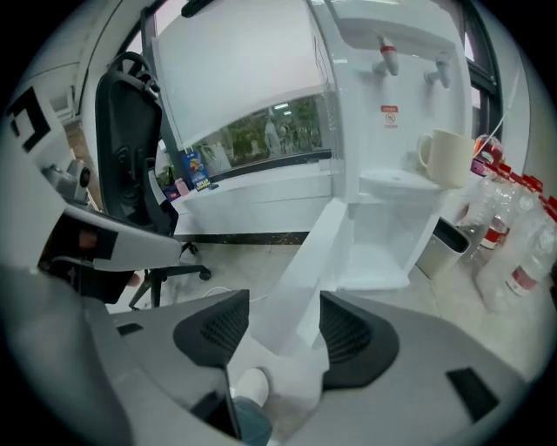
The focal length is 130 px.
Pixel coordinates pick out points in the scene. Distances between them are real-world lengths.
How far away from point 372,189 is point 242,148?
93.8cm

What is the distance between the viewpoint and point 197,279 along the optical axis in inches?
28.02

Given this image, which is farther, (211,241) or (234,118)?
(211,241)

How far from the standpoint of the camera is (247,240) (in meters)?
0.848

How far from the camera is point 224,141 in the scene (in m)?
0.852

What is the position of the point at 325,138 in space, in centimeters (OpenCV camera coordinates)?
(28.5, -54.3, 71.2)

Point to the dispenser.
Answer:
(391, 112)

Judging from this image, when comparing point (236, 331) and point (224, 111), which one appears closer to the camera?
point (236, 331)

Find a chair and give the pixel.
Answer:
(130, 175)

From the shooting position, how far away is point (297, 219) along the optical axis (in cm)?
64.8

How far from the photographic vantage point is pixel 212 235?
3.034 feet

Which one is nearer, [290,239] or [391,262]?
[391,262]

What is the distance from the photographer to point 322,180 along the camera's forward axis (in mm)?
506

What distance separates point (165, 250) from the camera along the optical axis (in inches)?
3.51

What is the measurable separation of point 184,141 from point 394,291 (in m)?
1.691

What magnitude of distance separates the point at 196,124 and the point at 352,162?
1.185 metres

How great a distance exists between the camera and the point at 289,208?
2.044ft

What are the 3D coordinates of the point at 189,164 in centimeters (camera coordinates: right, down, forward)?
(-64.1, -43.1, 76.5)

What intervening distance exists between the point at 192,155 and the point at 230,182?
1.180ft

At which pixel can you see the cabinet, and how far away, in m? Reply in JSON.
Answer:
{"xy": [387, 248], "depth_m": 0.475}

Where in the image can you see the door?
(305,261)
